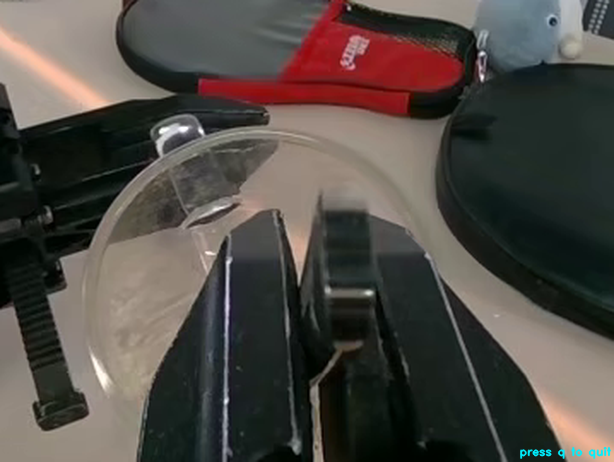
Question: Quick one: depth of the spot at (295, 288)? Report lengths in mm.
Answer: 77 mm.

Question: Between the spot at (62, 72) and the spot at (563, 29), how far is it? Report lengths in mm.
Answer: 354 mm.

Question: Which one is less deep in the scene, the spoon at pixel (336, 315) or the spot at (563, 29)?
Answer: The spoon at pixel (336, 315).

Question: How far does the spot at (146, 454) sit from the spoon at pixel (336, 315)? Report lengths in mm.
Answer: 21 mm.

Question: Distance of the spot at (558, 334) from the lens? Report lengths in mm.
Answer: 335 mm.

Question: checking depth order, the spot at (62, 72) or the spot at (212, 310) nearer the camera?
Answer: The spot at (212, 310).

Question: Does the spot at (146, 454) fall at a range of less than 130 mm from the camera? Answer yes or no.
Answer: Yes.

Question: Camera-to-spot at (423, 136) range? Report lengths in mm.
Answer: 440 mm.

